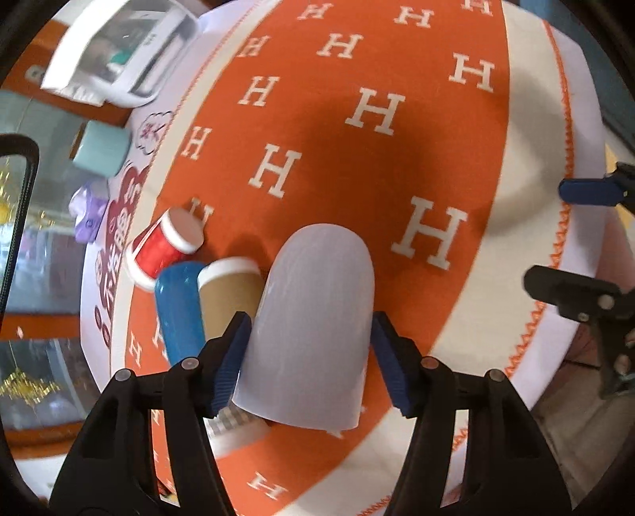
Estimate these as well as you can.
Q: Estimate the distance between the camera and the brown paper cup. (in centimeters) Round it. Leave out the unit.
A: 17
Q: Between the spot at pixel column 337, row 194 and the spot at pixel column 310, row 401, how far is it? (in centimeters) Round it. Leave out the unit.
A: 16
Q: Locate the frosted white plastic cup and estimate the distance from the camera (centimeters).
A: column 314, row 326, 10 cm
